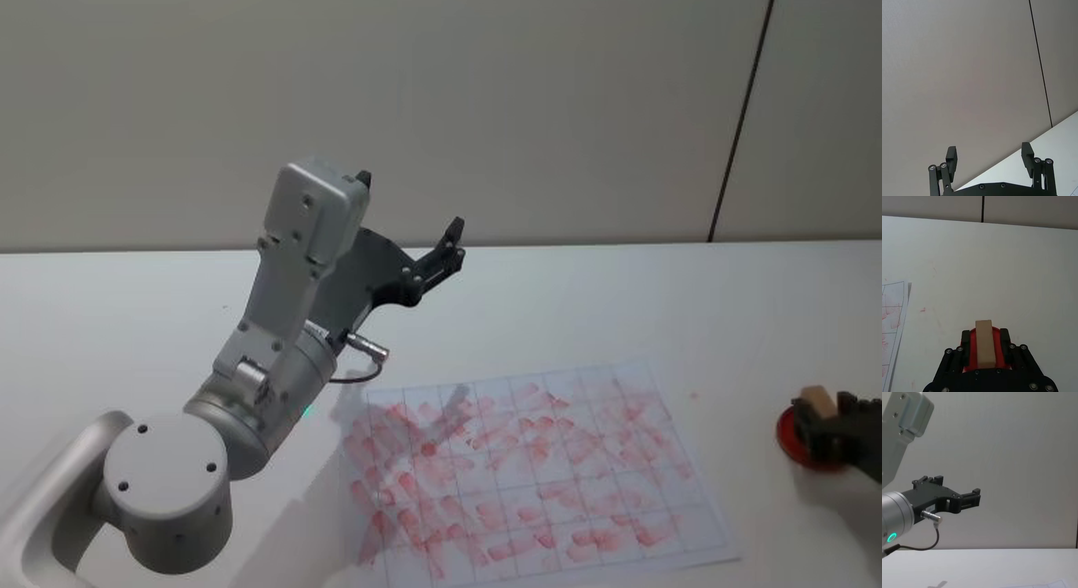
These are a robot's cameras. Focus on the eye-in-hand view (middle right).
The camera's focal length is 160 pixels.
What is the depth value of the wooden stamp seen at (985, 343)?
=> Somewhere near 150 millimetres.
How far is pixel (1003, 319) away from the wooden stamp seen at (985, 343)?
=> approx 89 millimetres
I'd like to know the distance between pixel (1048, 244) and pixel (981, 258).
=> roughly 140 millimetres
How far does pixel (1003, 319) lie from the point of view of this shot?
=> About 235 millimetres.
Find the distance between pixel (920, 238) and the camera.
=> About 304 millimetres.
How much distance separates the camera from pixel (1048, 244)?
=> Looks like 316 millimetres.
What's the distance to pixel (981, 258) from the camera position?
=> That's 288 millimetres.
